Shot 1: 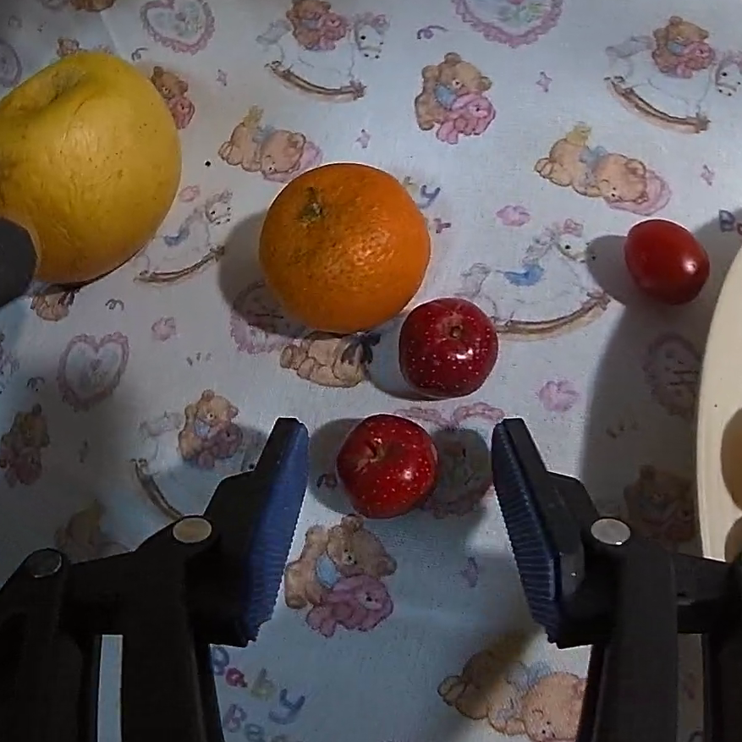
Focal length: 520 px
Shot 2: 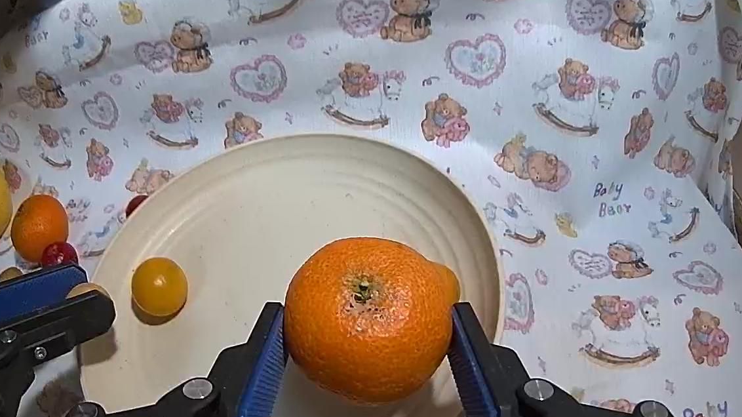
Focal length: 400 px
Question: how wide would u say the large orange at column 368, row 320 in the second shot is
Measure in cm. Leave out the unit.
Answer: 4.8

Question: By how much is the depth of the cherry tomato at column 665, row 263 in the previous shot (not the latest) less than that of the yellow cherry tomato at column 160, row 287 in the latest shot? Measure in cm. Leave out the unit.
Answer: 3.0

